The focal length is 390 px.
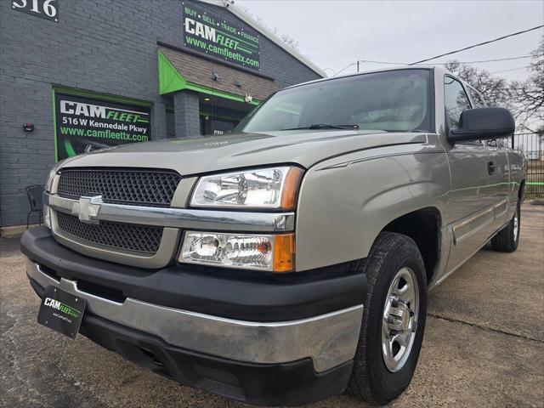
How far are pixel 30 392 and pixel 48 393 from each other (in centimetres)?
10

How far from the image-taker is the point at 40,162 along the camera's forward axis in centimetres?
704

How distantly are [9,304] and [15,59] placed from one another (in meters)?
5.22

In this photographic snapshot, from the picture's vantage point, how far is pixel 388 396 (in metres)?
1.79

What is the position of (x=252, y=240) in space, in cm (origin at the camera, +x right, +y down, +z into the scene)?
(-7, 13, 136)

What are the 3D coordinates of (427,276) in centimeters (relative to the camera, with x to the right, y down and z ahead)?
(98, 46, 245)

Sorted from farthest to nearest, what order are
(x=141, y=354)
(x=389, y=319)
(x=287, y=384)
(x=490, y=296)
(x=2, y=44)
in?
(x=2, y=44)
(x=490, y=296)
(x=389, y=319)
(x=141, y=354)
(x=287, y=384)

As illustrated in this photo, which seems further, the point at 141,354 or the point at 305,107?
the point at 305,107

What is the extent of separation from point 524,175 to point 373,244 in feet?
15.8

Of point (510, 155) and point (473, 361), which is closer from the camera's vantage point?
point (473, 361)

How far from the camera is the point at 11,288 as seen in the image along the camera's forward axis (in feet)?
12.3

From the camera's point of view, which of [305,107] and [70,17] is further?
[70,17]

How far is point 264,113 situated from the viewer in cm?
328

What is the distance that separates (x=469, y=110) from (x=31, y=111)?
7.16 m

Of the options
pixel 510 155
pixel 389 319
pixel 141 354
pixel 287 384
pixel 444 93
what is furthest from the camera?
pixel 510 155

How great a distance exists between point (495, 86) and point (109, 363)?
101ft

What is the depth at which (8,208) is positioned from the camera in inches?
266

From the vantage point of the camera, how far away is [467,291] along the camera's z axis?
3.60 meters

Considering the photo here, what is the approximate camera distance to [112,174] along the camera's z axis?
5.87 ft

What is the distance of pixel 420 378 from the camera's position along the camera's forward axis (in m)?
2.12

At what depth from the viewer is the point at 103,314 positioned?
62.5 inches

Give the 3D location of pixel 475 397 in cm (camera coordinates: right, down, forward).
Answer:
(102, 97, 194)

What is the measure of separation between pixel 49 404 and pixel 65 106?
22.5 feet
